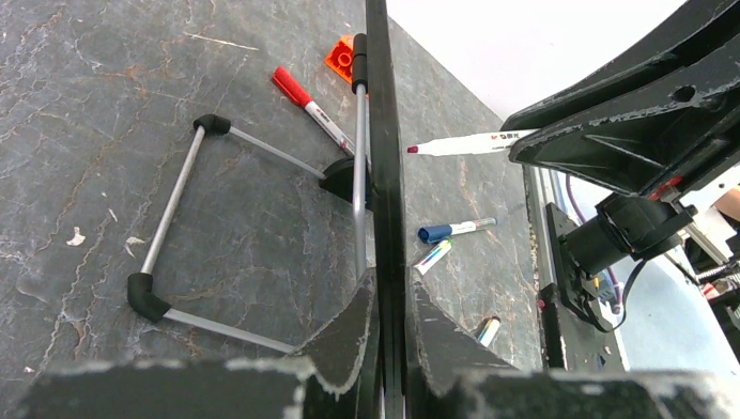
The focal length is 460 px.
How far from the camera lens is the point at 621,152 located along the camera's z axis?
228 millimetres

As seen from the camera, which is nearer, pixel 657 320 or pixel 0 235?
pixel 0 235

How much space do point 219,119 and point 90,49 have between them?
85 millimetres

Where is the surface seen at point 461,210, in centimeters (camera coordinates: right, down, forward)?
(9.8, 0.1, 49.0)

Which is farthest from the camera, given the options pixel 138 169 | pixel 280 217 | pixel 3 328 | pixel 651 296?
pixel 651 296

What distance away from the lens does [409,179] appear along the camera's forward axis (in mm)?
461

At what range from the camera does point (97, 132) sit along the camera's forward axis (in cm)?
27.1

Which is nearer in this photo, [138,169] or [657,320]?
[138,169]

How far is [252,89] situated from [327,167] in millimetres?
87

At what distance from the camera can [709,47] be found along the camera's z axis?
0.686 ft

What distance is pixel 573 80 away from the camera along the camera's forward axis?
29.28 inches

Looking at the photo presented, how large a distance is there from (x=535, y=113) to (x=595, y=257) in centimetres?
38.5

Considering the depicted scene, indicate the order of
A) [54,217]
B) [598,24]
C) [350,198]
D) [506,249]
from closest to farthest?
[54,217] → [350,198] → [506,249] → [598,24]

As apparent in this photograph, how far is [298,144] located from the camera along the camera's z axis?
0.381 m

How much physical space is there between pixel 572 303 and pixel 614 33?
0.446 meters

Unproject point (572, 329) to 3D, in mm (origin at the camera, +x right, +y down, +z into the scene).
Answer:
(219, 130, 482)

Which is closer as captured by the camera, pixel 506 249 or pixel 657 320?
pixel 506 249

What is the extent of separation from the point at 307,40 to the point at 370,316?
0.451 metres

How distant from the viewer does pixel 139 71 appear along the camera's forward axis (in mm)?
318

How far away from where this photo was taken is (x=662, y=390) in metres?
0.032

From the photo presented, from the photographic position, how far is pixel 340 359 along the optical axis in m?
0.078

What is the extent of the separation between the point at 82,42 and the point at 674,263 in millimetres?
1109

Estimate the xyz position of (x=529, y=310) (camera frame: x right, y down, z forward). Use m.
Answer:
(0.162, 0.103, 0.457)
